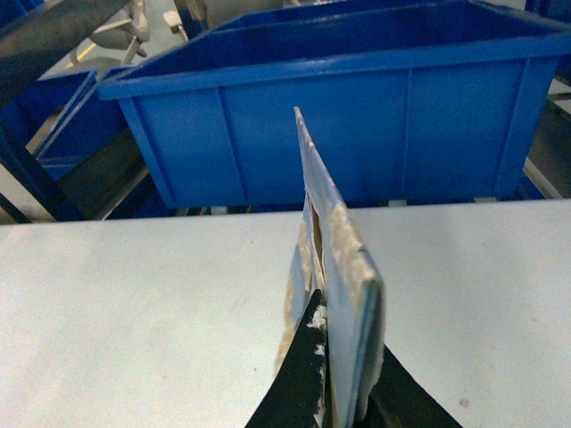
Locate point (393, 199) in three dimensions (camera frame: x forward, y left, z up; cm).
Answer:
(41.5, -11.6, 2.7)

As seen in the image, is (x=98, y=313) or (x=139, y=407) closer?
(x=139, y=407)

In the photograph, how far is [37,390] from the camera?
282 mm

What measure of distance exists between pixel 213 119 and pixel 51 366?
0.894 ft

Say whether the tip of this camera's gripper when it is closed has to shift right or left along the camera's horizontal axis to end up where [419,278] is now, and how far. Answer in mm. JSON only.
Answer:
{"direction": "right", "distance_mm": 95}

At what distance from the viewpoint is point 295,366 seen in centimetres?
7.0

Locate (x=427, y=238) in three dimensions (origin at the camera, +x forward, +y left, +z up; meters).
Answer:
(0.321, -0.120, -0.014)

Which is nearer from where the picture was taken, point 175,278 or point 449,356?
point 449,356

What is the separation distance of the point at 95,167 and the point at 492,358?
0.566 metres

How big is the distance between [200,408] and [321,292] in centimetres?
20.8

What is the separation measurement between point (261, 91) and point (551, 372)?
0.329 meters

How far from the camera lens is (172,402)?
0.847ft

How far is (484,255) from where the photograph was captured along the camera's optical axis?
0.985 feet

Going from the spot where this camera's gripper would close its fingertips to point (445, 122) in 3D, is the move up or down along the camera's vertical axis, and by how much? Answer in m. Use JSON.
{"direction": "up", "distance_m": 0.122}

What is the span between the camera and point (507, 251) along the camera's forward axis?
299 millimetres

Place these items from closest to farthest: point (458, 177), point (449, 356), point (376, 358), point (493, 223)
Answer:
point (376, 358) < point (449, 356) < point (493, 223) < point (458, 177)

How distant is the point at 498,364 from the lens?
24.0 cm

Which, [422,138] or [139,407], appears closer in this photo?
[139,407]

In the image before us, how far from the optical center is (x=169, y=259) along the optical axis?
1.170 feet

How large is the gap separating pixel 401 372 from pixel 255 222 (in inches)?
12.07

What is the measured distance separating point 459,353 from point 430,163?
0.685ft

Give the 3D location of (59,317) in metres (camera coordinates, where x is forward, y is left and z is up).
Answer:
(0.329, 0.214, -0.087)

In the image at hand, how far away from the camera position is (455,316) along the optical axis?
0.880 ft

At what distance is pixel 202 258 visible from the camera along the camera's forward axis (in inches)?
13.82

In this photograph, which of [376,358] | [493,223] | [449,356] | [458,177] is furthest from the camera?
[458,177]

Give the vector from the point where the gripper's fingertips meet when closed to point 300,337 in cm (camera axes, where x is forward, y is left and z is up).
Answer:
(-2.4, 0.7, -0.2)

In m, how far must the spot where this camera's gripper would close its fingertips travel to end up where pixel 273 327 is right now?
0.199
